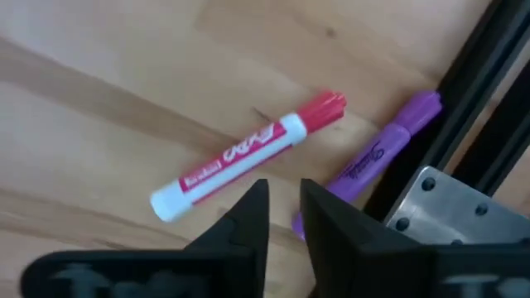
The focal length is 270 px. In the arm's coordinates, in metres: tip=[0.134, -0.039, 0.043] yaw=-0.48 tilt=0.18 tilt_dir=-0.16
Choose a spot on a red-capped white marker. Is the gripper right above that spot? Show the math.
Red-capped white marker: pixel (248, 157)
Where the gripper would land: (271, 160)
Gap right in the picture ~ -0.013 m
Gap up in the picture ~ 0.002 m
Picture right, in the arm's axes = (cos(yaw), sin(yaw)) = (cos(-0.48), sin(-0.48)) = (0.887, -0.462)
Picture up, in the arm's axes = (-sin(yaw), cos(yaw)) = (0.462, 0.887)
Move = gap right * picture right + gap up * picture up = -0.013 * (0.887, -0.462) + 0.002 * (0.462, 0.887) = (-0.011, 0.008) m
Target = tip + move = (0.134, -0.039) + (-0.011, 0.008) = (0.123, -0.031) m
Length of the move = sqrt((-0.011)**2 + 0.008**2) = 0.014 m
Lined up (within 0.02 m)? 0.014 < 0.02, so yes
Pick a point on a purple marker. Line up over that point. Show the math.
Purple marker: pixel (385, 153)
Where the gripper would land: (271, 160)
Gap right in the picture ~ 0.066 m
Gap up in the picture ~ 0.001 m
Picture right, in the arm's axes = (cos(yaw), sin(yaw)) = (cos(-0.48), sin(-0.48)) = (0.887, -0.462)
Picture up, in the arm's axes = (-sin(yaw), cos(yaw)) = (0.462, 0.887)
Move = gap right * picture right + gap up * picture up = 0.066 * (0.887, -0.462) + 0.001 * (0.462, 0.887) = (0.059, -0.030) m
Target = tip + move = (0.134, -0.039) + (0.059, -0.030) = (0.193, -0.069) m
Length of the move = sqrt(0.059**2 + (-0.030)**2) = 0.066 m
Already lined up (within 0.02 m)? 0.066 >= 0.02, so no
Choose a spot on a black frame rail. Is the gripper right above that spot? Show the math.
Black frame rail: pixel (479, 91)
Where the gripper would land: (271, 160)
Gap right in the picture ~ 0.120 m
Gap up in the picture ~ 0.036 m
Picture right, in the arm's axes = (cos(yaw), sin(yaw)) = (cos(-0.48), sin(-0.48)) = (0.887, -0.462)
Picture up, in the arm's axes = (-sin(yaw), cos(yaw)) = (0.462, 0.887)
Move = gap right * picture right + gap up * picture up = 0.120 * (0.887, -0.462) + 0.036 * (0.462, 0.887) = (0.123, -0.024) m
Target = tip + move = (0.134, -0.039) + (0.123, -0.024) = (0.257, -0.063) m
Length of the move = sqrt(0.123**2 + (-0.024)**2) = 0.125 m
Lined up (within 0.02 m)? 0.125 >= 0.02, so no
